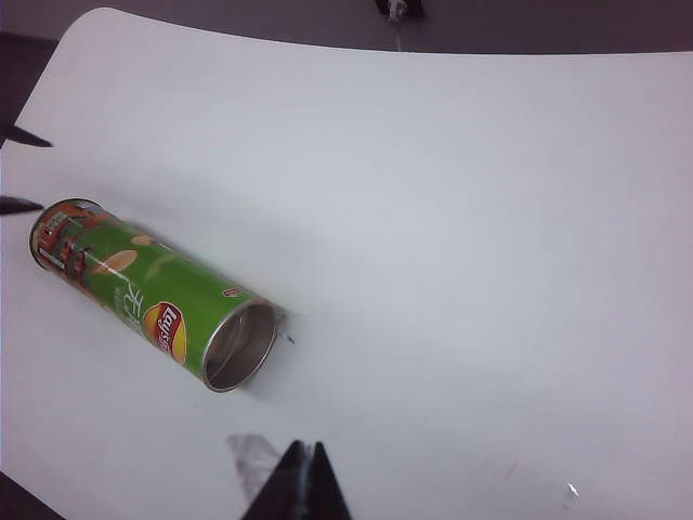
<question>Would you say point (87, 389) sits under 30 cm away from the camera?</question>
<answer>No</answer>
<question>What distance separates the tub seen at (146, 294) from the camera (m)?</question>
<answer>~0.332 m</answer>
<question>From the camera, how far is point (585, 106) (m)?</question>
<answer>~0.353 m</answer>
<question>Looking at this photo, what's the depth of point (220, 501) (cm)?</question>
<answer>~34.6 cm</answer>
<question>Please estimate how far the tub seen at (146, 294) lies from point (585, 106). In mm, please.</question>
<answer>~332 mm</answer>
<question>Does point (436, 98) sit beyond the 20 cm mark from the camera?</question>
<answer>Yes</answer>
